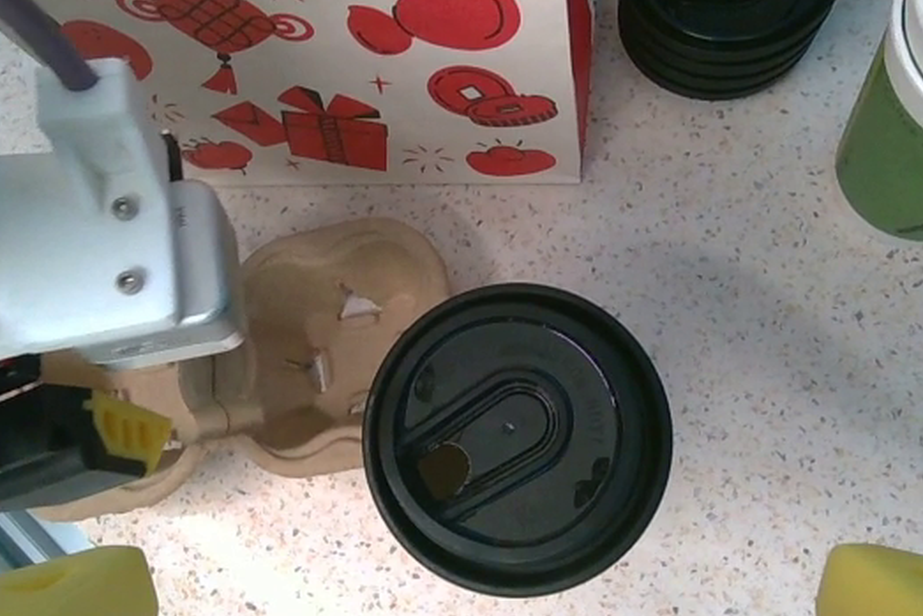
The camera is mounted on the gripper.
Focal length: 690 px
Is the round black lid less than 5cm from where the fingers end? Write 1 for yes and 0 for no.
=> 0
